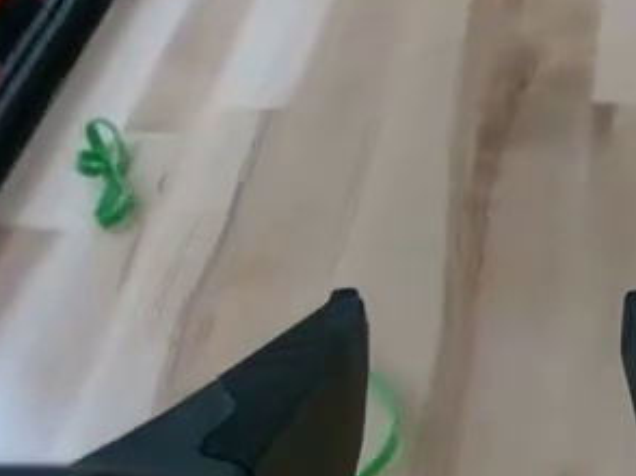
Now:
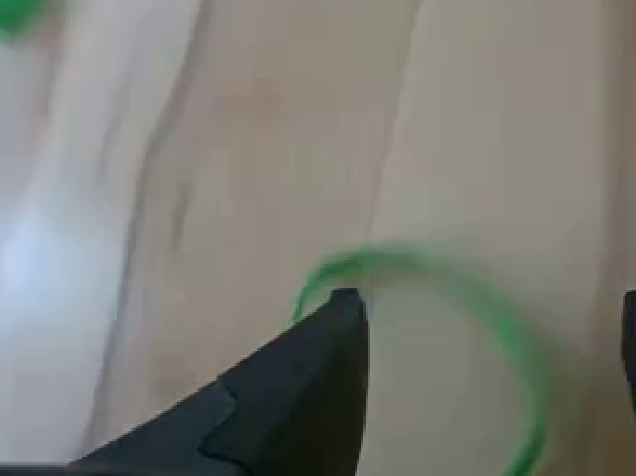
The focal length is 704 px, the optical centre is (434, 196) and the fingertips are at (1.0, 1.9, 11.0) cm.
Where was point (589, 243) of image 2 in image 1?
[431, 355]
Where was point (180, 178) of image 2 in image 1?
[208, 313]
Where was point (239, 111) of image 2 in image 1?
[246, 276]
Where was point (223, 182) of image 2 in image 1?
[233, 317]
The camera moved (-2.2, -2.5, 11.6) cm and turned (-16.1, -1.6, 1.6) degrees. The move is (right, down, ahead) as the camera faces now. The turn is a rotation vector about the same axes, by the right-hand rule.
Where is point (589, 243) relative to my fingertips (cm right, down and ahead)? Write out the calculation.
Match in image 1: (431, 355)
Lens distortion: small
Without the rotation = (431, 355) rotated by (16.1, 1.6, -1.6) degrees = (452, 154)
Shift in x = 452 - 589 = -137 px
Pixels from centre = 452 - 434 = 18 px
Depth = (focal length * move right - pixels from centre * move ahead) / shift = (704 * (-2.2) - 18 * 11.6) / (-137) = (-1548.8 - 208.8) / (-137) = -1757.6 / (-137) = 12.8 cm
Right of the camera = (x - centre x) * depth / focal length = (589 - 434) * 12.8 / 704 = 2.8 cm
Down from the camera = (y - centre y) * depth / focal length = (243 - 196) * 12.8 / 704 = 0.9 cm
From the fingertips = (right, down, depth) - fingertips = (2.8, 0.9, 12.8) - (1.0, 1.9, 11.0) = (1.8, -1.0, 1.8) cm
Between the fingers? no
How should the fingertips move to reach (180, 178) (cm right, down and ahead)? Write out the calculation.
Match in image 1: (208, 313)
Lens distortion: small
Without the rotation = (208, 313) rotated by (16.1, 1.6, -1.6) degrees = (232, 120)
Shift in y = 120 - 178 = -58 px
Pixels from centre = 120 - 196 = -76 px
Depth = (focal length * move down - pixels from centre * move ahead) / shift = (704 * (-2.5) - (-76) * 11.6) / (-58) = (-1760 - (-881.6)) / (-58) = -878.4 / (-58) = 15.1 cm
Right of the camera = (x - centre x) * depth / focal length = (180 - 434) * 15.1 / 704 = -5.4 cm
Down from the camera = (y - centre y) * depth / focal length = (178 - 196) * 15.1 / 704 = -0.4 cm
From the fingertips = (right, down, depth) - fingertips = (-5.4, -0.4, 15.1) - (1.0, 1.9, 11.0) = (-6.4, -2.3, 4.1) cm
Between the fingers? no
